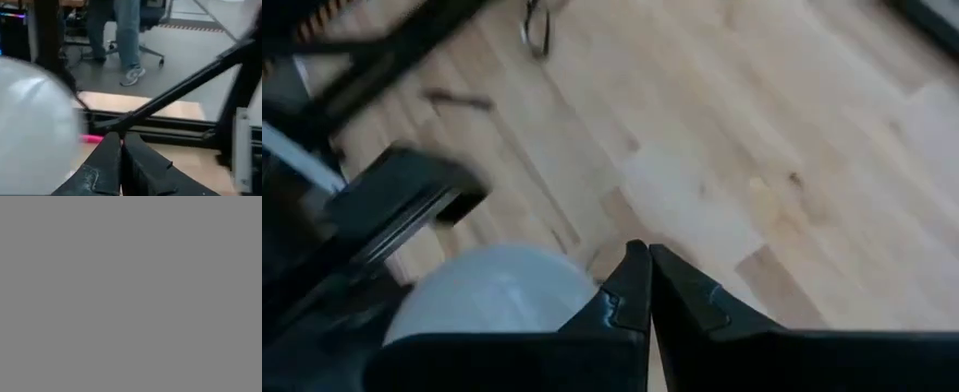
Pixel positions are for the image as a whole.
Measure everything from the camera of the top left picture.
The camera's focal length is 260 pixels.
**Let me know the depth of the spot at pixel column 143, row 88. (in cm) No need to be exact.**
Somewhere near 237 centimeters.

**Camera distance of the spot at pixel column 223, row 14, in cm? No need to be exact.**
About 432 centimeters.

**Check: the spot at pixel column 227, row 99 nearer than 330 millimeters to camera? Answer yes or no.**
No.

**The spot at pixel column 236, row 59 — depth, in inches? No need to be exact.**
Estimated at 18 inches.

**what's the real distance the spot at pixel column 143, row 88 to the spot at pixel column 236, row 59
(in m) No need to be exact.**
Just about 1.90 meters.

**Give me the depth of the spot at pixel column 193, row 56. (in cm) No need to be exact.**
Depth: 308 centimeters.

